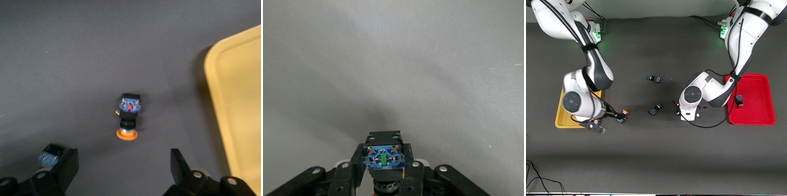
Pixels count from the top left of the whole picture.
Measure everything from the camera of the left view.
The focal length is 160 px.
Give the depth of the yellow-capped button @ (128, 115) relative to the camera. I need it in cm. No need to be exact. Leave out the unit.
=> 27
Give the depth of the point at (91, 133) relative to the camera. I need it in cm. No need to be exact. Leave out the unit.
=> 32
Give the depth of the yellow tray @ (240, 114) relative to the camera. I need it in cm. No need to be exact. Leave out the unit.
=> 29
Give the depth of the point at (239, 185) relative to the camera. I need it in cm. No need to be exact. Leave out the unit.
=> 9
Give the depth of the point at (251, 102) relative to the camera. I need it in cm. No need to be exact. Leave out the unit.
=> 28
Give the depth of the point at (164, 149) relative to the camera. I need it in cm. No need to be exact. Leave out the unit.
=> 32
